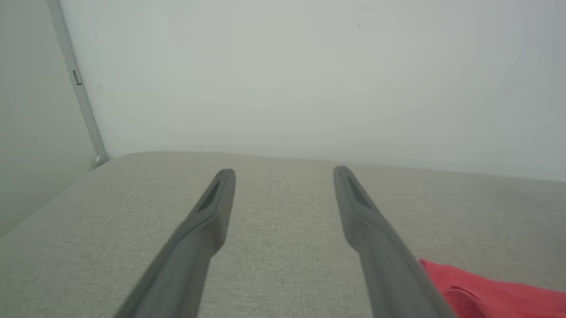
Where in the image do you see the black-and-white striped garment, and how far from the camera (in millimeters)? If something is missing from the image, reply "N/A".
N/A
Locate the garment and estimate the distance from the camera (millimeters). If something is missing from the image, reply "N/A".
column 521, row 307, 215 millimetres
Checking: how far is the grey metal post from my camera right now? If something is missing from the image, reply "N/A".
623 millimetres
